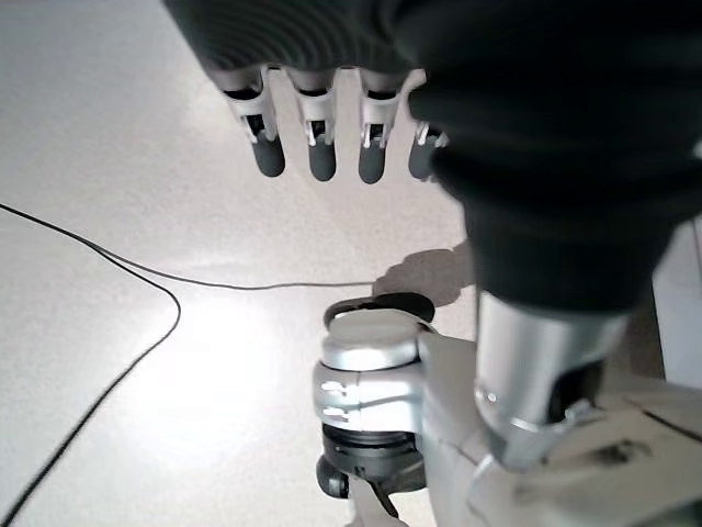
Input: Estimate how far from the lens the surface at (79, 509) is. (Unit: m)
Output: Estimated at 0.523 m.
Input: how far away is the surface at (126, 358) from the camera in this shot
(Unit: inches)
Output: 22.0 in from the camera.
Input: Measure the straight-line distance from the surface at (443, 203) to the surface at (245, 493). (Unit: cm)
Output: Straight line: 60.3 cm.
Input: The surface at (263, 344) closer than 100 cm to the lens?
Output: yes
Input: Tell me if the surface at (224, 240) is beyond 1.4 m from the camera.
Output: no
